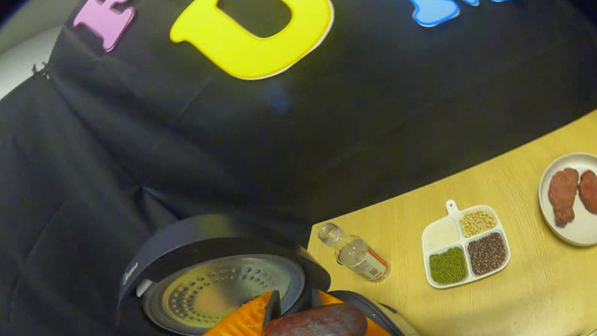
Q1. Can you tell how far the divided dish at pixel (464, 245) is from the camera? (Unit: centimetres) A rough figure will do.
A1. I'd say 35 cm.

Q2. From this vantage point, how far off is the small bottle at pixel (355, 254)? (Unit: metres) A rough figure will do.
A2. 0.39 m from the camera.

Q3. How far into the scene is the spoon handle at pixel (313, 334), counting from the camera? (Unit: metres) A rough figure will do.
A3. 0.08 m.

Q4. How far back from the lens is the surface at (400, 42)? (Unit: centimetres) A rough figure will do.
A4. Close to 38 cm.

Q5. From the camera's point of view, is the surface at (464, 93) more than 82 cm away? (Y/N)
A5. N

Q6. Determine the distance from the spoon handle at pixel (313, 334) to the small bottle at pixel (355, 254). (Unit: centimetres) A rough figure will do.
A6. Roughly 35 cm.

